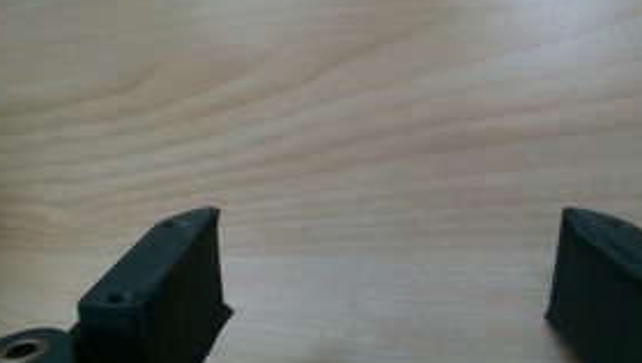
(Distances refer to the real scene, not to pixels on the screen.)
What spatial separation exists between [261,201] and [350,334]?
0.172 ft

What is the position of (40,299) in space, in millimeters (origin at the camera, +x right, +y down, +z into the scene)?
(-89, 38, 160)

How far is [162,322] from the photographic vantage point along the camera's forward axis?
73 millimetres

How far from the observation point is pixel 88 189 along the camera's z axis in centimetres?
18.3

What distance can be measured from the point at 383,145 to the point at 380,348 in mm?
61

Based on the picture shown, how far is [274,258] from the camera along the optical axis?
139mm

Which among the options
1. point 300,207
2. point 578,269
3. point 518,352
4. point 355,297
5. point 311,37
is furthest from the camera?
point 311,37

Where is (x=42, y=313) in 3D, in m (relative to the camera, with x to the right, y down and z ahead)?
(-0.086, 0.041, 0.156)

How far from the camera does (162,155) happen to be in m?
0.180

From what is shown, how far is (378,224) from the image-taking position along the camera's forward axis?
0.442ft

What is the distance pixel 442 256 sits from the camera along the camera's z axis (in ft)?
0.403

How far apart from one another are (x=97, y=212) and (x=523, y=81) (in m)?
0.144

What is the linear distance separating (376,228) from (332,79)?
6.2 centimetres

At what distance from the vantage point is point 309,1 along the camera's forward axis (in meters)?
0.203

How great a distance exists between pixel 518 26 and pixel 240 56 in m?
0.102

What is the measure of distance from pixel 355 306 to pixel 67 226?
110 mm

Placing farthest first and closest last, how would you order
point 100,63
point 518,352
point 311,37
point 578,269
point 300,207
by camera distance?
point 100,63
point 311,37
point 300,207
point 518,352
point 578,269

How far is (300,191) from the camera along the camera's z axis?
150 millimetres

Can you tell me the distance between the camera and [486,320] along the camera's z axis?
110mm

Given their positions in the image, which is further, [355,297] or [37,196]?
[37,196]

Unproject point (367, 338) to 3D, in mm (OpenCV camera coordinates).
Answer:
(11, 38, 117)

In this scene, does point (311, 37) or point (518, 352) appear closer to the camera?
point (518, 352)

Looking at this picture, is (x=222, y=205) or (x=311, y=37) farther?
(x=311, y=37)
